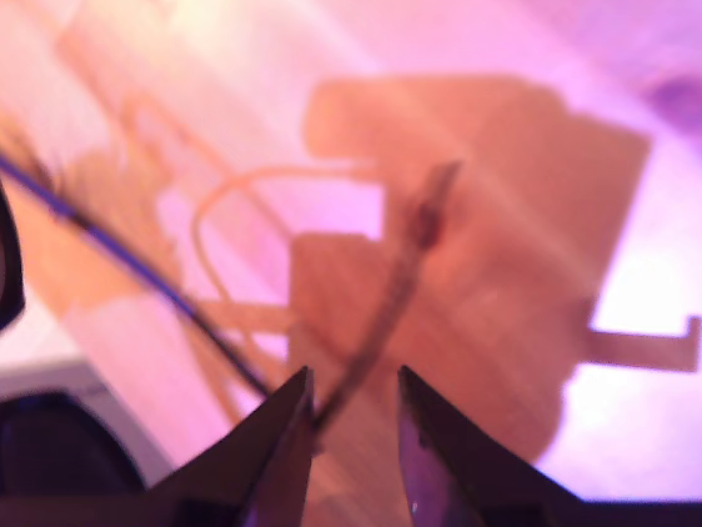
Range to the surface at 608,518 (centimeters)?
Maybe 5.5 centimeters.
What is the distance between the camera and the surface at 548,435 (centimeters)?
Somewhere near 20.5 centimeters.
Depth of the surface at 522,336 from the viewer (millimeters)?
Depth: 206 millimeters.
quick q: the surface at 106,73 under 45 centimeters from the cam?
yes
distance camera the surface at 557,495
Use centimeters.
Around 7.8 centimeters.
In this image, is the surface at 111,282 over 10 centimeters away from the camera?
yes
